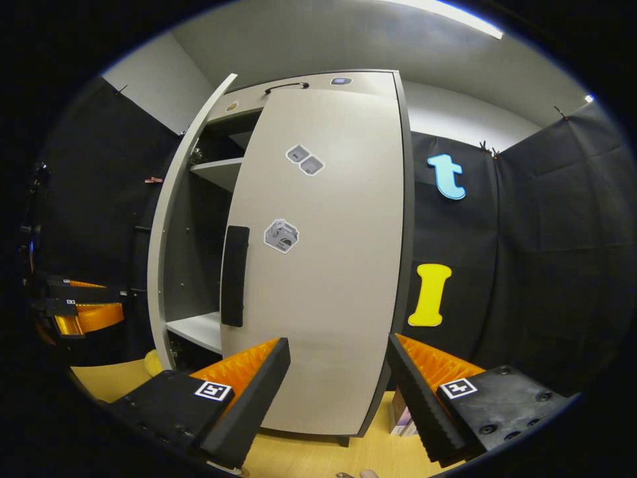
Of the point at column 410, row 326 and the cabinet floor at column 198, row 330, the shallower in depth is the cabinet floor at column 198, row 330.
The shelf at column 220, row 169 lies at roughly 44.1 cm from the camera.
The point at column 485, row 198 has a depth from the camera of 76.1 cm.
Measured from the camera, the point at column 363, row 348 is 25.7 cm away.
The picture puts the point at column 175, row 342 at a depth of 38.6 cm.
